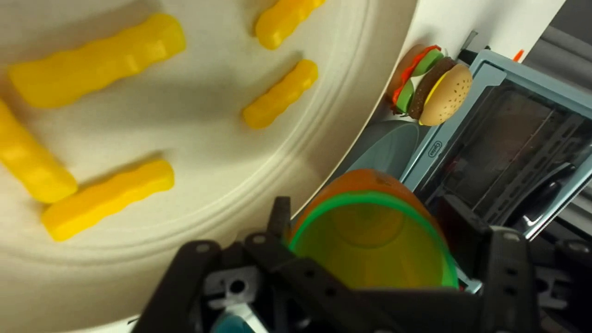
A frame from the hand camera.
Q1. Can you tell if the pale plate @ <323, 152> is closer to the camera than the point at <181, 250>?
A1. no

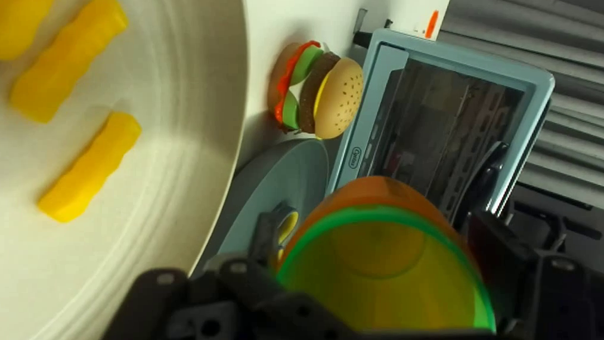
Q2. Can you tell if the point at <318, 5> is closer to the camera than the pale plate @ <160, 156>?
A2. no

